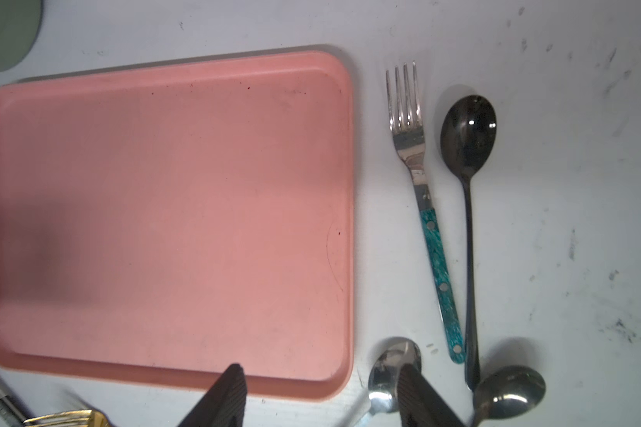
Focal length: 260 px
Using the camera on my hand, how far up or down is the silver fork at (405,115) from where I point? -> A correction of 7 cm up.
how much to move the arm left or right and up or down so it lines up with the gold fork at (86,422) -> Move 24 cm to the left and 19 cm down.
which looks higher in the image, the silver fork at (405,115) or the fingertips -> In the image, the silver fork at (405,115) appears higher than the fingertips.
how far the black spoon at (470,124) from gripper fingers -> 19 cm.
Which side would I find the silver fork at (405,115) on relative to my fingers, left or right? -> Hmm, right.
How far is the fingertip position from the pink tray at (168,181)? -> Roughly 23 cm.
